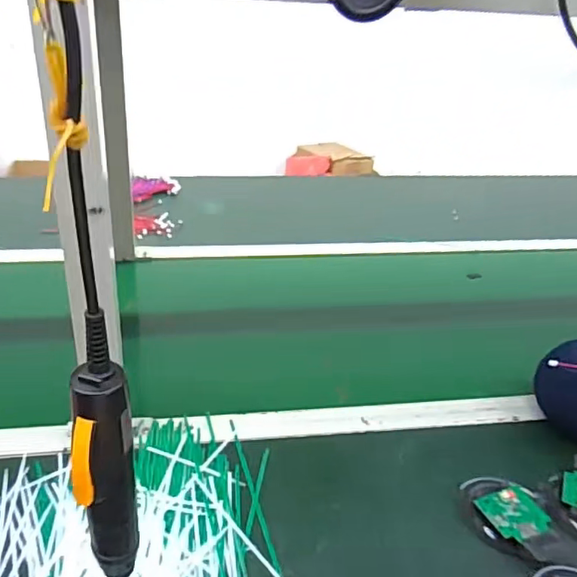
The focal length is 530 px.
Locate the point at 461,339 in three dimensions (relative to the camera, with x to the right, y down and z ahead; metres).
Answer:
(0.325, 0.098, 1.049)

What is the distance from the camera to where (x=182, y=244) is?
1.03m

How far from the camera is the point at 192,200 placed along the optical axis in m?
1.18

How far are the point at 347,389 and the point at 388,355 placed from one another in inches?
4.37

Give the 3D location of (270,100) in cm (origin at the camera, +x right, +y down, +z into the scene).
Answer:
(-10.6, -95.4, 272.1)

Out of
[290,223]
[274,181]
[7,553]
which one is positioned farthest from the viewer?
[274,181]

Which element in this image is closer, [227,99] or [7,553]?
[7,553]

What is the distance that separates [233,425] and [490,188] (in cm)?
99.5

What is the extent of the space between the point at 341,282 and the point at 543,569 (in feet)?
2.13

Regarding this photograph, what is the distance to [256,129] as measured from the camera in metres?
2.76

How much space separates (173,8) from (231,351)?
1982mm

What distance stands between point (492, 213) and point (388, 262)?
0.39 metres

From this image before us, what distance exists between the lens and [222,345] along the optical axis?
3.597 ft

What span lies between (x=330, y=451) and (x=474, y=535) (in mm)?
162

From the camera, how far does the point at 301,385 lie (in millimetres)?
1127

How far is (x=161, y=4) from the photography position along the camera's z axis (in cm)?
241.5

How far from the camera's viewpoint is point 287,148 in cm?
278.7

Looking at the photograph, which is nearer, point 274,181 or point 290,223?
point 290,223

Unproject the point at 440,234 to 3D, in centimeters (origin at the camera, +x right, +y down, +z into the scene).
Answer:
(32.6, -11.7, 120.8)

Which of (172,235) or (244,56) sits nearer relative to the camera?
(172,235)

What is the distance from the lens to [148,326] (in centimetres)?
103.9

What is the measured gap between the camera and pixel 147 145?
2.58 meters

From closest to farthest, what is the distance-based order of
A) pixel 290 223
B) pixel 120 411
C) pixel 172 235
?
pixel 120 411
pixel 172 235
pixel 290 223
